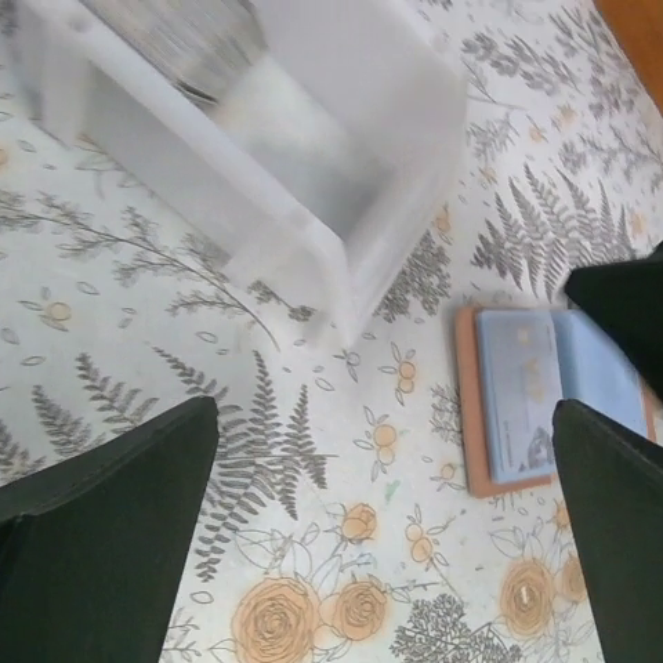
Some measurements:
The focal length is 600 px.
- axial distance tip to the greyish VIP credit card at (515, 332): 13.8cm
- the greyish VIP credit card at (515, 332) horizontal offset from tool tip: right by 7.0cm
